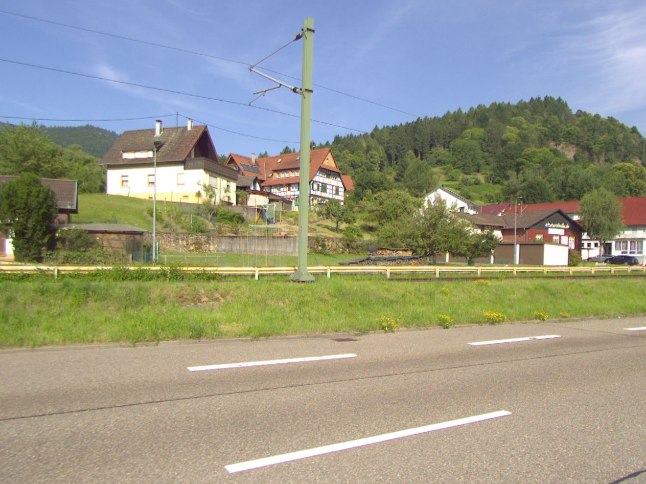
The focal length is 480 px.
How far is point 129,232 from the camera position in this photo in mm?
33109

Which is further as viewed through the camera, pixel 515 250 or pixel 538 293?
pixel 515 250

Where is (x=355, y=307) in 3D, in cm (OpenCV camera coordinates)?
(80, 156, 1187)

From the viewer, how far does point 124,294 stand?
10174 millimetres

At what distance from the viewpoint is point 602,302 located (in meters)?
16.7

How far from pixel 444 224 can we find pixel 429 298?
2766cm

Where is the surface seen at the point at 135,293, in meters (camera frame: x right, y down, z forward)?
(-4.11, 1.07, 10.40)

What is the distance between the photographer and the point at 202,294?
454 inches

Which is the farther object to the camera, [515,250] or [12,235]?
[515,250]

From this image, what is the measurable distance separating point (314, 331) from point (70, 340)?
4398 mm

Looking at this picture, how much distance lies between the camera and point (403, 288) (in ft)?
46.9

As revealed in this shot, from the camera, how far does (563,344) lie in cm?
870

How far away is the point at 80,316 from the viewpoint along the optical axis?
28.3 ft

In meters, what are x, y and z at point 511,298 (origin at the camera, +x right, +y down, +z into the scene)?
(5.88, 1.72, 15.22)

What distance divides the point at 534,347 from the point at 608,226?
7347 centimetres

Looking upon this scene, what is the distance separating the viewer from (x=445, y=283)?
1554 centimetres

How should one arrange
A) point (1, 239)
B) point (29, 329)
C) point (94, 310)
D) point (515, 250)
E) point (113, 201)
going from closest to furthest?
point (29, 329)
point (94, 310)
point (1, 239)
point (113, 201)
point (515, 250)

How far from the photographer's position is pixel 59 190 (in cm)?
3186

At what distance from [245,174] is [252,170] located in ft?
4.11

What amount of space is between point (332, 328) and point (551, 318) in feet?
22.5

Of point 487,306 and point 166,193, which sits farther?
point 166,193

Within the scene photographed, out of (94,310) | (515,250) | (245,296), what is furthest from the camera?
(515,250)

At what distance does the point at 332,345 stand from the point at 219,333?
2378mm
